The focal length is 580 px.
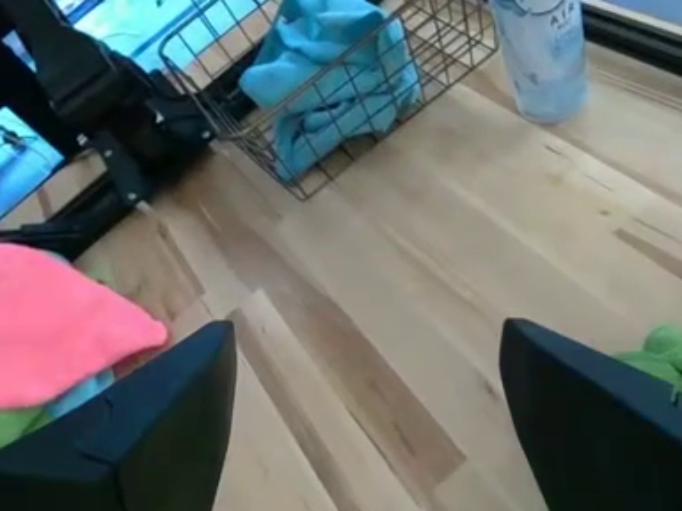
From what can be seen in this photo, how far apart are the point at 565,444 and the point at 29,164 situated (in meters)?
3.025

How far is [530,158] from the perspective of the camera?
0.468 metres

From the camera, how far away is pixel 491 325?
40.9 cm

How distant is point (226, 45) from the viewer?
28.93 inches

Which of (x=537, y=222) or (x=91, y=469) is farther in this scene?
(x=537, y=222)

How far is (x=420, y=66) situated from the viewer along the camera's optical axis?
22.83 inches

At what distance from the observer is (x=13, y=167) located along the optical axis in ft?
8.887

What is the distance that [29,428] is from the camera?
504 millimetres

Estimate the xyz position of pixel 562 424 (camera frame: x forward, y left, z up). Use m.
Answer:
(0.085, -0.032, -0.025)

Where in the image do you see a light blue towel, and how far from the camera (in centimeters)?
(329, 59), 49.7 centimeters

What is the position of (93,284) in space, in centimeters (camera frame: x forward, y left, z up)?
(54.4, 23.8, -2.8)

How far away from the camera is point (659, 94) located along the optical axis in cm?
45.0

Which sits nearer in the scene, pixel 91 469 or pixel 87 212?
pixel 91 469

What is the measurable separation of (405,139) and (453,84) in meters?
0.072

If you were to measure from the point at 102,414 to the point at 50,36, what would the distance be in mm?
572

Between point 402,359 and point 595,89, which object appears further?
point 595,89

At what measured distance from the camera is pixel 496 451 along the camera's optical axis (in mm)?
364

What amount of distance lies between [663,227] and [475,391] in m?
0.169
